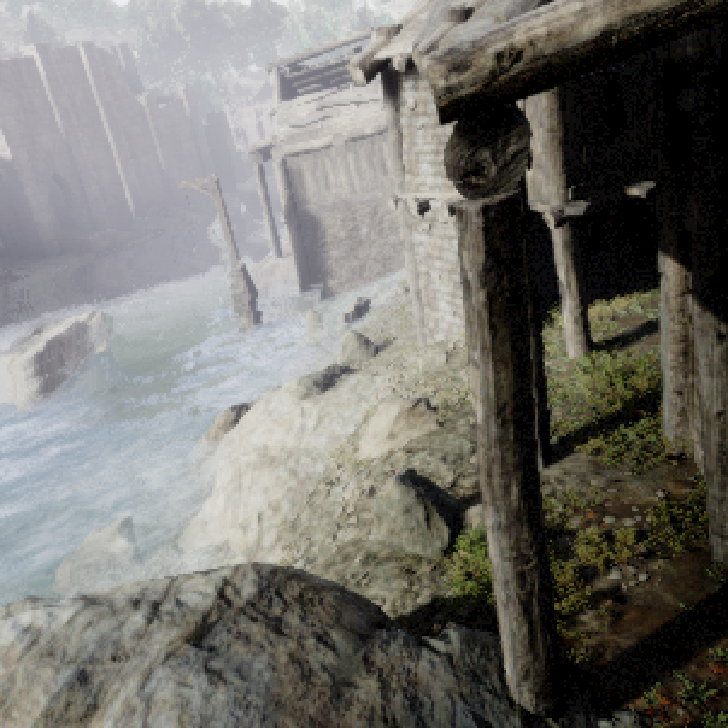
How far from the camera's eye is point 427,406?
12685 millimetres

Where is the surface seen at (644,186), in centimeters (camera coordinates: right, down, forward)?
(496, -313, 1294)

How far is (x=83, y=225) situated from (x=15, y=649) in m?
53.2

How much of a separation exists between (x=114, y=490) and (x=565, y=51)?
16.2m

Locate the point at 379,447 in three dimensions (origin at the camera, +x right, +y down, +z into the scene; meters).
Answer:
(0.32, 1.33, 12.63)

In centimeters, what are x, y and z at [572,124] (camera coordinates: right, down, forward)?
(354, -405, 1249)

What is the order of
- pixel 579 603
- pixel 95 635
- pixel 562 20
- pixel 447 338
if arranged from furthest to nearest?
pixel 447 338, pixel 579 603, pixel 95 635, pixel 562 20

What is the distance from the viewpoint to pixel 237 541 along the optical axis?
1239 cm

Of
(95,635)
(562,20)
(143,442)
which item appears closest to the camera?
(562,20)

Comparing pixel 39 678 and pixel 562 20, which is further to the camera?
pixel 39 678

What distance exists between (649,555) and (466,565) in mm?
1949

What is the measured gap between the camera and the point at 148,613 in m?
6.15

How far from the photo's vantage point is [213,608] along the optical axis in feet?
20.6

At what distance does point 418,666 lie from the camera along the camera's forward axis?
6063 millimetres

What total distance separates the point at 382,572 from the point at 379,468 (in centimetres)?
313

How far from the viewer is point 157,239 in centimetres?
5651

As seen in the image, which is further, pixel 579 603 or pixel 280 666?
pixel 579 603

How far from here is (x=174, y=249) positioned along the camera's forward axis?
176ft

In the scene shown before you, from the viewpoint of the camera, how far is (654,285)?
16.6 m

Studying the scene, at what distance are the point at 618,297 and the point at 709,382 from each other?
396 inches

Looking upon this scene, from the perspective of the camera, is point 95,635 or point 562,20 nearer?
point 562,20

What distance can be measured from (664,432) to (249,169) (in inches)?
2749

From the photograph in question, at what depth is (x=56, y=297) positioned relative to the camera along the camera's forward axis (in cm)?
4360
